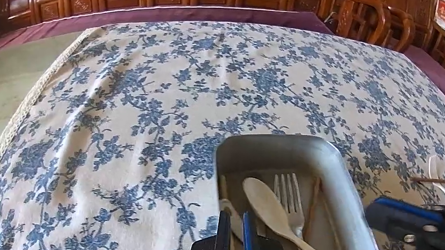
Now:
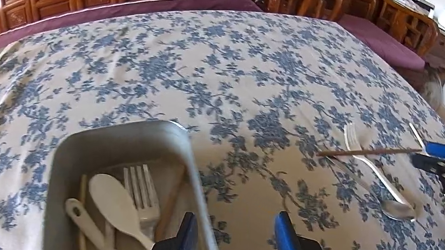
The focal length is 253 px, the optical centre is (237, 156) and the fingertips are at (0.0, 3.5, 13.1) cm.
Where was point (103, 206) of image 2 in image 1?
[257, 208]
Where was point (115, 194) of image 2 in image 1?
[266, 198]
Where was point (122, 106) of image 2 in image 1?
[245, 113]
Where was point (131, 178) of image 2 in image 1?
[281, 185]
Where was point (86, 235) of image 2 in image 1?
[236, 235]
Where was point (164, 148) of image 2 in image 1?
[306, 160]
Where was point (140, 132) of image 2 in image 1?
[292, 144]
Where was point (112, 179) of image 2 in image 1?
[262, 183]
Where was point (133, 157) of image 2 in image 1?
[272, 165]
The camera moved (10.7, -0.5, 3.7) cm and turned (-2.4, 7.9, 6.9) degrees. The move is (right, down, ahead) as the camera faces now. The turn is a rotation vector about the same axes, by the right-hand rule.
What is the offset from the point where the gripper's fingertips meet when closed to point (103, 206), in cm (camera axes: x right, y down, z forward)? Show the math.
In image 1: (257, 208)
Lens distortion: too large to triangulate
Estimated depth ≈ 19.0 cm
Right of the camera ≈ -11.4 cm
Down from the camera ≈ 4.2 cm
From the fingertips = (right, down, depth) - fingertips = (-11.4, 4.2, 19.0) - (0.0, 3.5, 13.1) = (-11.4, 0.7, 5.9) cm
Between the fingers? no
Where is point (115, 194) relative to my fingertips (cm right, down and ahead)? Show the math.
In image 1: (266, 198)
Lens distortion: too large to triangulate
Estimated depth ≈ 20.0 cm
Right of the camera ≈ -10.5 cm
Down from the camera ≈ 3.3 cm
From the fingertips = (right, down, depth) - fingertips = (-10.5, 3.3, 20.0) - (0.0, 3.5, 13.1) = (-10.5, -0.2, 6.9) cm
Between the fingers? no
